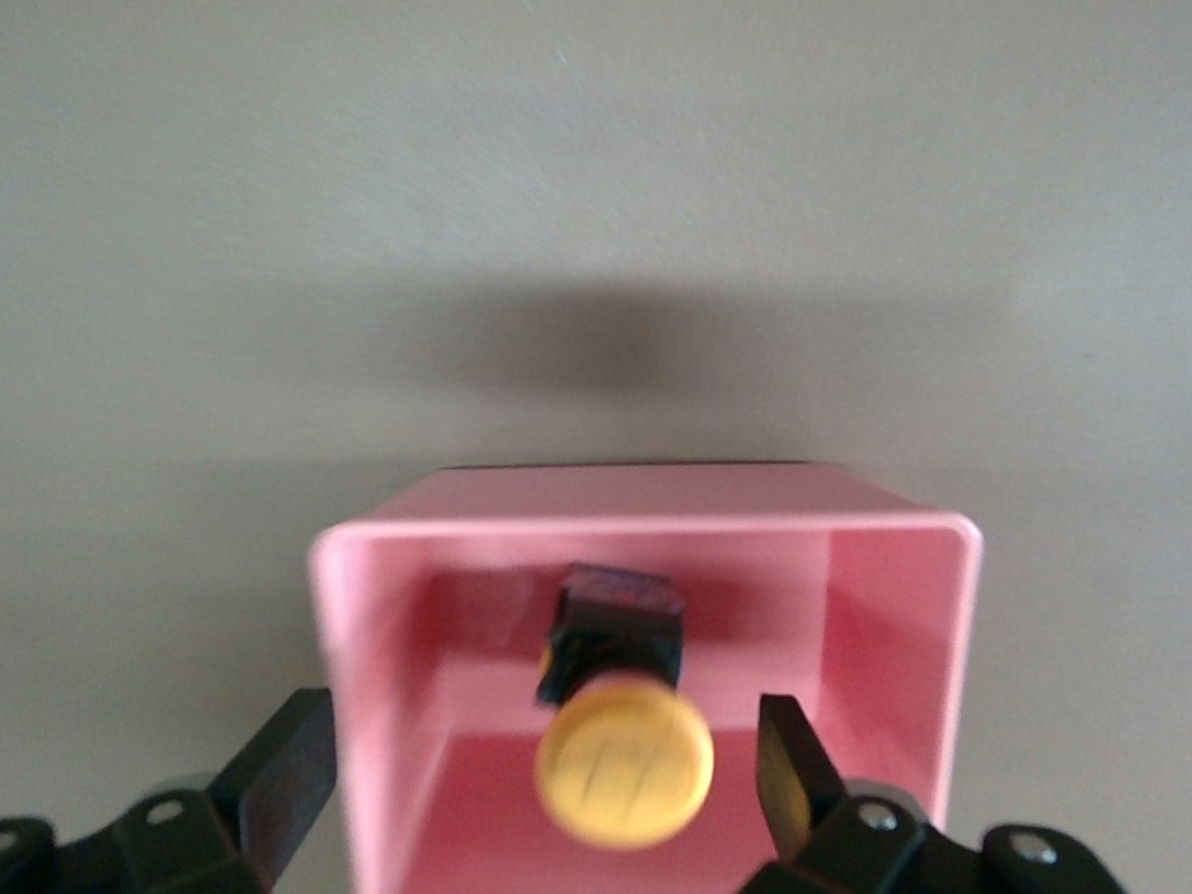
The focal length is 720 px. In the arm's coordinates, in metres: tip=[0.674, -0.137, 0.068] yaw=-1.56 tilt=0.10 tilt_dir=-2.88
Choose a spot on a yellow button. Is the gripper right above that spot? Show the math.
Yellow button: pixel (624, 760)
Spot straight below the gripper: (553, 712)
Gap right in the image ≈ 0.015 m
Gap up in the image ≈ -0.007 m
Image right, in the arm's axes = (cos(yaw), sin(yaw)) = (cos(-1.56), sin(-1.56)) = (0.011, -1.000)
Image up, in the arm's axes = (-sin(yaw), cos(yaw)) = (1.000, 0.011)
Move = gap right × image right + gap up × image up = 0.015 × (0.011, -1.000) + (-0.007) × (1.000, 0.011) = (-0.007, -0.015) m
New position = tip + move = (0.674, -0.137) + (-0.007, -0.015) = (0.667, -0.152) m
Distance to move = √((-0.007)² + (-0.015)²) = 0.017 m
Lined up (within 0.02 m)? 0.017 < 0.02, so yes
